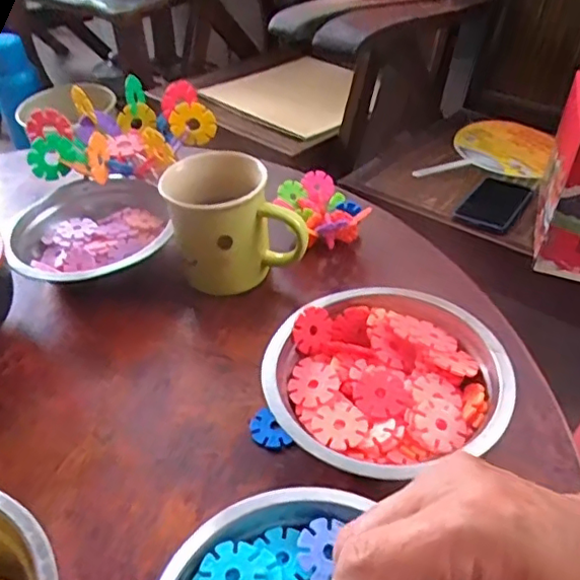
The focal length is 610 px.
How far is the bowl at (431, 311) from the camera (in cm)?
38.2
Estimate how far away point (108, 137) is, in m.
0.564
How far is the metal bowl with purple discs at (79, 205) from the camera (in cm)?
52.6
